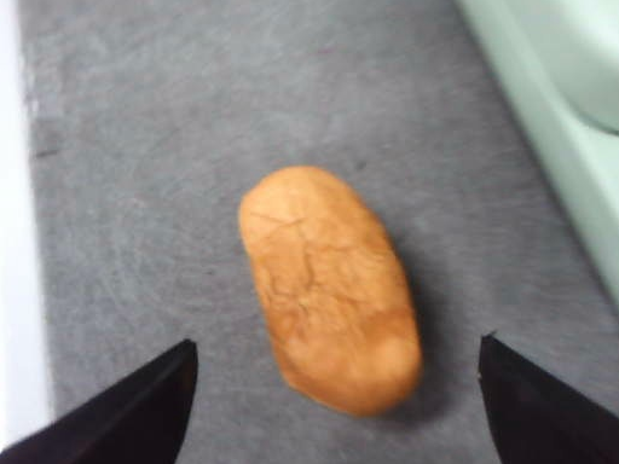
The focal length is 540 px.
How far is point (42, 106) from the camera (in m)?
0.262
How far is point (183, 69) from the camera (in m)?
0.271
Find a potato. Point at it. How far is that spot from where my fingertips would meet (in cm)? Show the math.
Where the fingertips would meet: pixel (341, 356), depth ≈ 12.3 cm
Potato: pixel (328, 288), depth ≈ 17.6 cm
Ahead = object depth - fingertip depth = 17.6 - 12.3 = 5.3 cm
Right of the fingertips ≈ -0.4 cm
Down from the fingertips ≈ -0.9 cm
Straight-line distance = √(ahead² + right² + down²) = √(5.3² + (-0.4)² + (-0.9)²) = 5.4 cm
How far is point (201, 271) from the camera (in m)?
0.228
